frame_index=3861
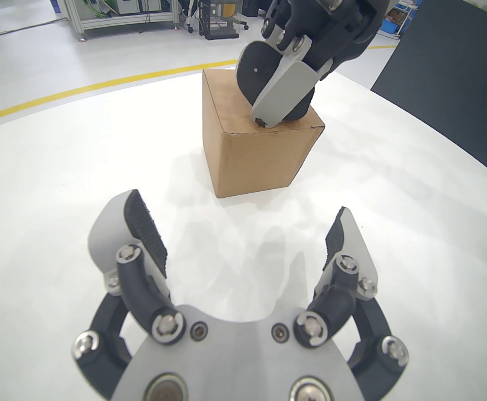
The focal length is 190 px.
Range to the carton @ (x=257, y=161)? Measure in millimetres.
159 millimeters

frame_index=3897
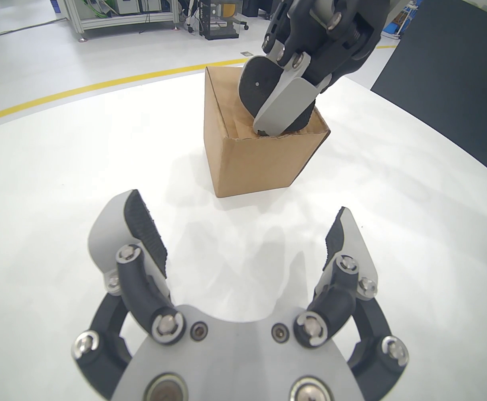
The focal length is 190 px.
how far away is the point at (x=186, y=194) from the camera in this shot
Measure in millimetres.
191 millimeters

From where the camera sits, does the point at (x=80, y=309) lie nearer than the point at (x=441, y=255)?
Yes

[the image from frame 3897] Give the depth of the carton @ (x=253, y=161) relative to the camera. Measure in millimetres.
155 millimeters

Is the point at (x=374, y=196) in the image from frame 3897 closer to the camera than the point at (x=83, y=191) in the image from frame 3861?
No

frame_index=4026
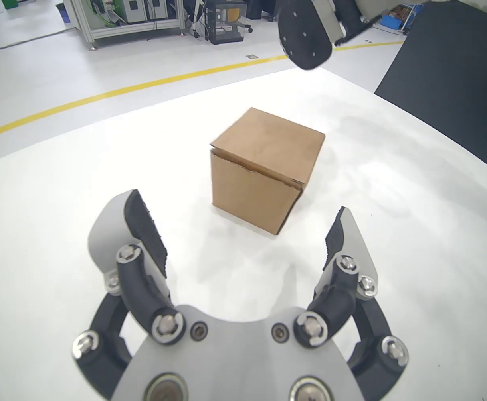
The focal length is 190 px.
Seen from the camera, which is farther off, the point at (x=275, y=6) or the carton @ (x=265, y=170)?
The point at (x=275, y=6)

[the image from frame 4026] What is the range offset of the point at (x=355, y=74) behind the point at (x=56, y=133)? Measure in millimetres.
1086 millimeters

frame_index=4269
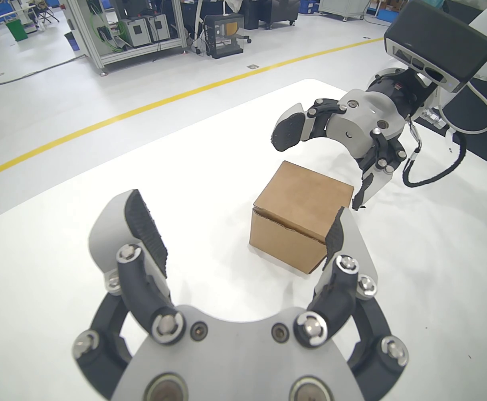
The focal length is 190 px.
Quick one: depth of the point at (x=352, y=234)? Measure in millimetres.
97 millimeters

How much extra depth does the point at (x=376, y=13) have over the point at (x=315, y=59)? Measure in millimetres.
2229 millimeters

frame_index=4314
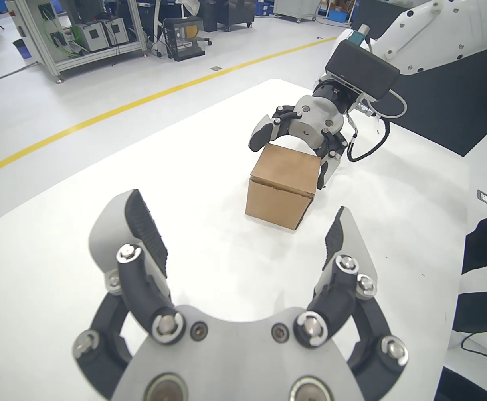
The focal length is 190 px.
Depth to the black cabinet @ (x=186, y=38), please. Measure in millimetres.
2349 millimeters

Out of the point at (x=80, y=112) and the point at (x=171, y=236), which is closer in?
The point at (x=171, y=236)

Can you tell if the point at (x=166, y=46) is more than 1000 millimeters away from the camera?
Yes

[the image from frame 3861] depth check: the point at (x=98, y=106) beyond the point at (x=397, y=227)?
Yes

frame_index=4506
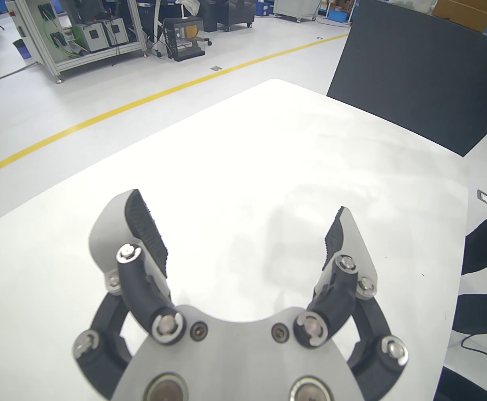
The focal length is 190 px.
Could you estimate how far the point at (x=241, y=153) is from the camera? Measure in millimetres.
396 millimeters

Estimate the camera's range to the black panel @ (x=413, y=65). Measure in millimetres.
749 millimeters

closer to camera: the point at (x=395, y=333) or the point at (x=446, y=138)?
The point at (x=395, y=333)

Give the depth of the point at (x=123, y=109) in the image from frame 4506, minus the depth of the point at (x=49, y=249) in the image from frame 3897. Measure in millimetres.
1518 millimeters

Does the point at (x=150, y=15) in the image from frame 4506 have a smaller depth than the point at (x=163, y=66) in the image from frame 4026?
No

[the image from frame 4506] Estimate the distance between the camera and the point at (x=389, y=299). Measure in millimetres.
238 millimeters

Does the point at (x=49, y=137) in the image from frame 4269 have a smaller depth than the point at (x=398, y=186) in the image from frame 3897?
No

